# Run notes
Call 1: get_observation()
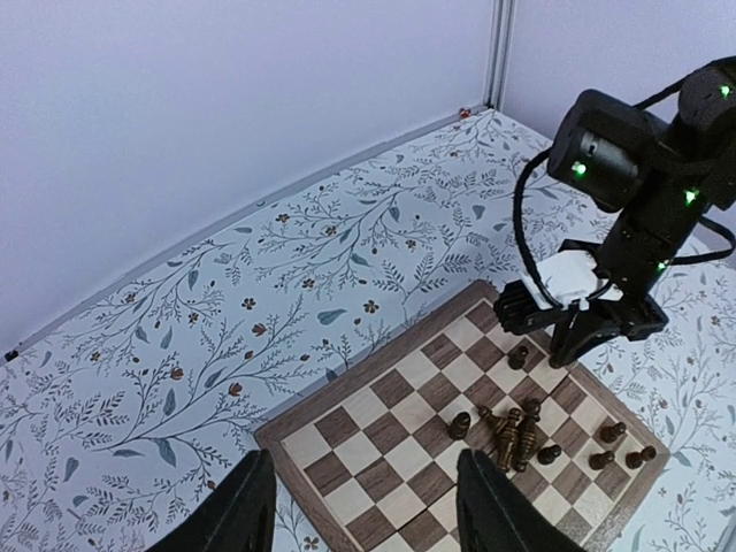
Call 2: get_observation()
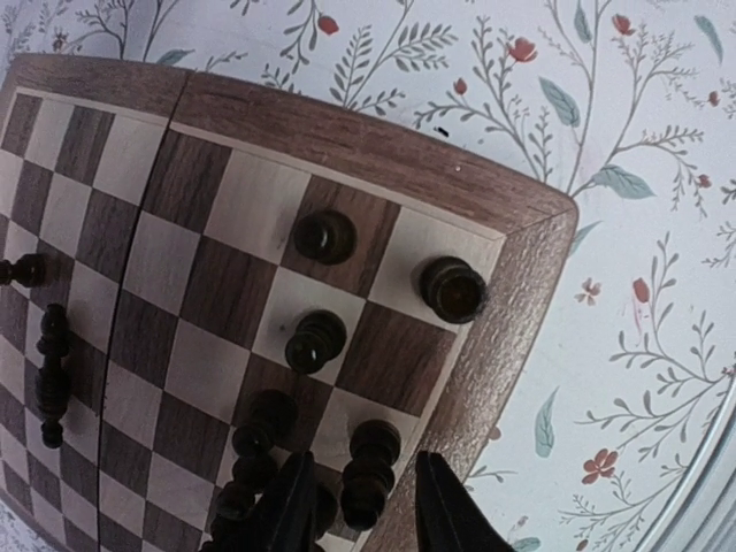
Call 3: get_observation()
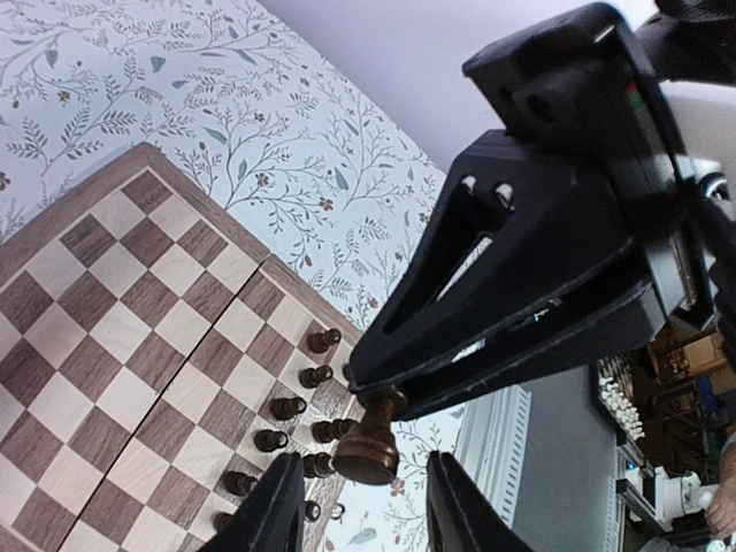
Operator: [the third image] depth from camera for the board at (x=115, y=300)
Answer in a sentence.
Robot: The camera sees the board at (x=115, y=300) at a depth of 21.3 centimetres.
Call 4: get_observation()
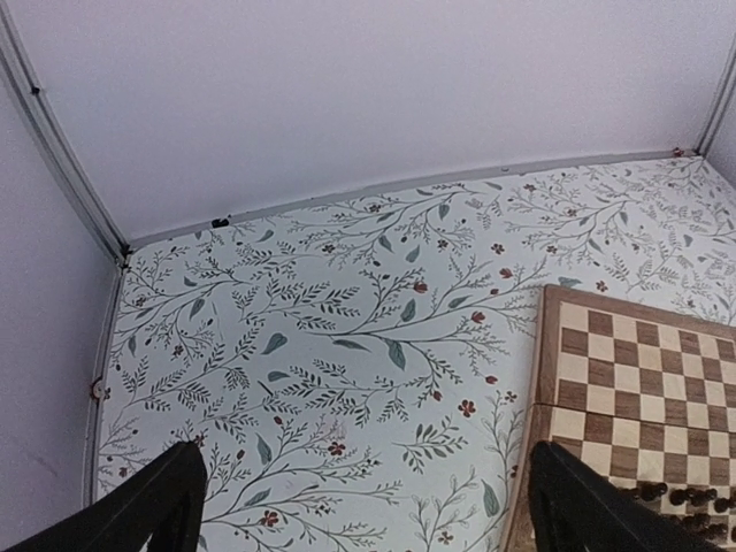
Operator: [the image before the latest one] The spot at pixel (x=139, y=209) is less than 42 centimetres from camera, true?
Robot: Yes
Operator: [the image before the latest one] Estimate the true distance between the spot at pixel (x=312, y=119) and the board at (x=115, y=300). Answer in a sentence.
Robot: The vector from the spot at pixel (x=312, y=119) to the board at (x=115, y=300) has a length of 34.0 centimetres.
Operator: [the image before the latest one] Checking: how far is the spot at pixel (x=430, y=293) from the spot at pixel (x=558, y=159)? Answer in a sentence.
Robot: The spot at pixel (x=558, y=159) lies at a distance from the spot at pixel (x=430, y=293) of about 5.4 centimetres.
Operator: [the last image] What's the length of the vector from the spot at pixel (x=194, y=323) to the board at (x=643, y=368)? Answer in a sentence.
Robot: The Euclidean distance from the spot at pixel (x=194, y=323) to the board at (x=643, y=368) measures 50.0 centimetres.
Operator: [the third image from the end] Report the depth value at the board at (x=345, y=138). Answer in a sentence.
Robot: Looking through the camera, the board at (x=345, y=138) is about 11.7 centimetres away.
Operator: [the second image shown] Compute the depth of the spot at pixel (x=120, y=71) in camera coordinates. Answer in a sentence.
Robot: The spot at pixel (x=120, y=71) is at a depth of 12.5 centimetres.
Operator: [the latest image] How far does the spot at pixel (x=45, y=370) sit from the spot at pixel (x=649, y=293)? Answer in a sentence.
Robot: The estimated distance from the spot at pixel (x=45, y=370) to the spot at pixel (x=649, y=293) is 73.3 centimetres.
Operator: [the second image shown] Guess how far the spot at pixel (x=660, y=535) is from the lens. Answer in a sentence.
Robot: The spot at pixel (x=660, y=535) sits 13.5 centimetres from the camera.
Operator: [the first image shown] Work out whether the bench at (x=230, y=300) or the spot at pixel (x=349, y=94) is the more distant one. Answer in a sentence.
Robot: Of the bench at (x=230, y=300) and the spot at pixel (x=349, y=94), the camera is farther from the spot at pixel (x=349, y=94).
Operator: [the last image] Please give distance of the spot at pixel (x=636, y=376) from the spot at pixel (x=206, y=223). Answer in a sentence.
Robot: The estimated distance from the spot at pixel (x=206, y=223) to the spot at pixel (x=636, y=376) is 58.3 centimetres.
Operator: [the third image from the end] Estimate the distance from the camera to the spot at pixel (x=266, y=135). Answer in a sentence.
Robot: The scene depth at the spot at pixel (x=266, y=135) is 11.9 centimetres.
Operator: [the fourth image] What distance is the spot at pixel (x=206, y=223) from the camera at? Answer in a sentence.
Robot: The camera sees the spot at pixel (x=206, y=223) at a depth of 54.6 centimetres.
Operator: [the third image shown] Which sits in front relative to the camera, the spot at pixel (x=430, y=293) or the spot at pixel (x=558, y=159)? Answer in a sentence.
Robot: Between the spot at pixel (x=430, y=293) and the spot at pixel (x=558, y=159), the one that comes first in depth is the spot at pixel (x=558, y=159).
